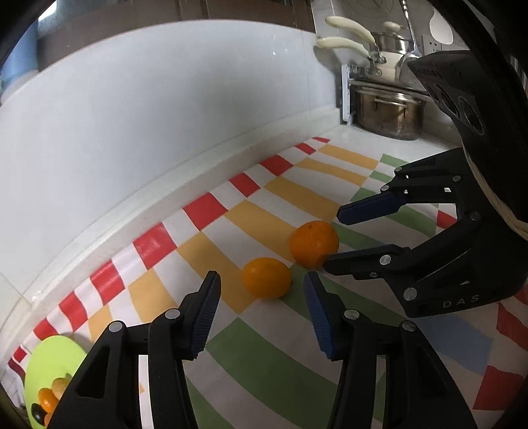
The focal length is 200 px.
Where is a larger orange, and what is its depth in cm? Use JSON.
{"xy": [313, 243], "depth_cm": 15.1}
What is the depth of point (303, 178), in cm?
27.6
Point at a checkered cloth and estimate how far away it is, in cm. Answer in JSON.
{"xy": [250, 363], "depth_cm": 11.6}
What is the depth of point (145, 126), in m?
0.176
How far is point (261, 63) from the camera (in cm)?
24.1
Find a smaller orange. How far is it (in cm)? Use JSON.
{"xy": [266, 278], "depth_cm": 14.1}
